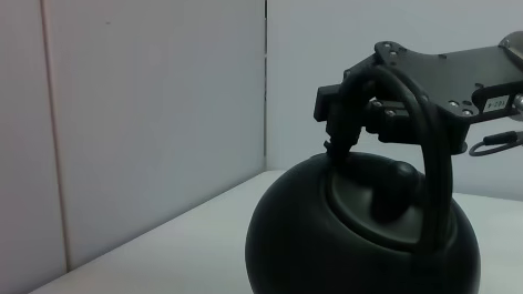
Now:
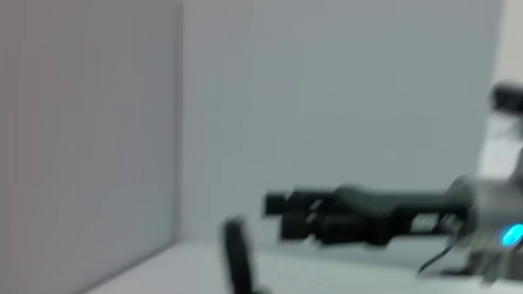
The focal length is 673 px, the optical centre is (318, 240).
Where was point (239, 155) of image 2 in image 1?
[325, 83]
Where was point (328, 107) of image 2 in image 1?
[417, 31]
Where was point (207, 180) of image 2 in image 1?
[292, 108]
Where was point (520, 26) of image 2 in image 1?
out of view
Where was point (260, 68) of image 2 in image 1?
out of view
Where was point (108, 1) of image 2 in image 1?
out of view
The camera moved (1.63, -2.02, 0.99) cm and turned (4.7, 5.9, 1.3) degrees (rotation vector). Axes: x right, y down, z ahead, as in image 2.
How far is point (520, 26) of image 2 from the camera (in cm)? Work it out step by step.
In image 1: out of view, so can't triangulate
Estimated depth ≈ 254.4 cm
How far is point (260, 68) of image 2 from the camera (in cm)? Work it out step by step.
In image 1: out of view, so can't triangulate
Estimated depth ≈ 86.1 cm
